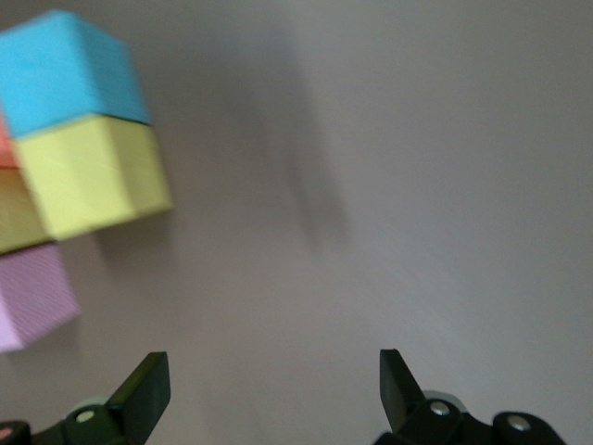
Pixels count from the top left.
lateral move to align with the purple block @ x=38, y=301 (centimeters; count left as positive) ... +18
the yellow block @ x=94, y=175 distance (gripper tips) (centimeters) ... 15
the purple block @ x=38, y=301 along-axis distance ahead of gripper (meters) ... 0.10
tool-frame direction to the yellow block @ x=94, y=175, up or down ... up
